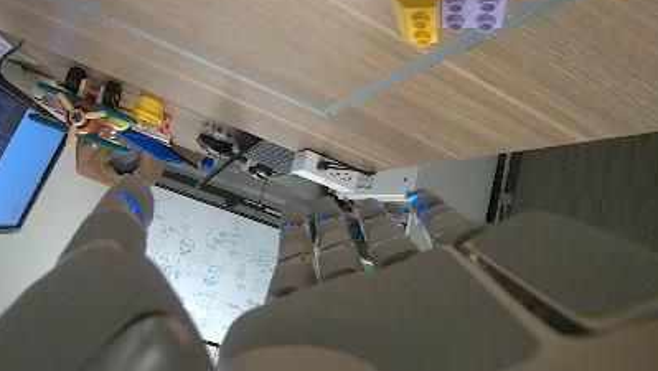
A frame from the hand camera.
- What is the true 3D distance from the spot at pixel <53, 50> to the spot at pixel <213, 20>? [cm] Number only.
= 46.9
- how far away is the spot at pixel <431, 140> from the camera in this shot
[cm] Number only.
= 58.9
- how far away is the spot at pixel <103, 122> from the camera in this shot
[cm] Number only.
= 89.2
- Is the spot at pixel <208, 238> in excess of 300 centimeters from the lens?
= no
